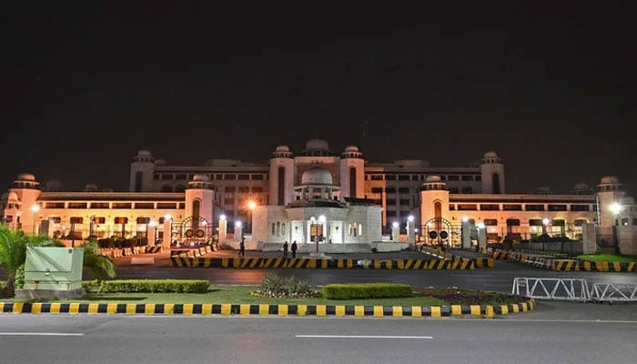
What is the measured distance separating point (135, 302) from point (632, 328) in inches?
505

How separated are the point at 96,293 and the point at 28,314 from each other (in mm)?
3092

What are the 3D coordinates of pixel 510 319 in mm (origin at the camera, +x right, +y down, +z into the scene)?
(4937, 3537, 13578)

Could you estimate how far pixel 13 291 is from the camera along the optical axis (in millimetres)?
16391

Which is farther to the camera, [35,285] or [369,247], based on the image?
[369,247]

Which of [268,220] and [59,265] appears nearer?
[59,265]

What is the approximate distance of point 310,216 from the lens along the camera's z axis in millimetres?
54344

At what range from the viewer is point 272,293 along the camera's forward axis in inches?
662

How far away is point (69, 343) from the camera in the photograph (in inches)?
392

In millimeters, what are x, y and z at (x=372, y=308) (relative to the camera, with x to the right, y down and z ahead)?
(1468, 3442, 14352)

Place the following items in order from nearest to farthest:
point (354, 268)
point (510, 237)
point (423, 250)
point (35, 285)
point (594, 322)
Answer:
point (594, 322), point (35, 285), point (354, 268), point (423, 250), point (510, 237)

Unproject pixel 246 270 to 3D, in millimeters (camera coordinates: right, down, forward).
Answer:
(-4235, 5194, 30984)

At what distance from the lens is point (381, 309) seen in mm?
14297

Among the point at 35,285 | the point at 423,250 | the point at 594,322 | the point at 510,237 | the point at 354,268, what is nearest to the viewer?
the point at 594,322

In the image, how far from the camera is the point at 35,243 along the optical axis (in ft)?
55.0

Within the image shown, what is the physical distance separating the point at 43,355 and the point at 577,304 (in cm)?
1498

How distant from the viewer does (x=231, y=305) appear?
14.6m

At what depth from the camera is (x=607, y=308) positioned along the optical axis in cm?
1574

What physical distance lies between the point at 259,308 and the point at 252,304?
564 mm

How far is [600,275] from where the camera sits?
30.0 metres

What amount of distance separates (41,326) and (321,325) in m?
6.40

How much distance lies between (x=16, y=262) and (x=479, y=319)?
13.7 m

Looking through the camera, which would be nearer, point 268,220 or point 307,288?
point 307,288
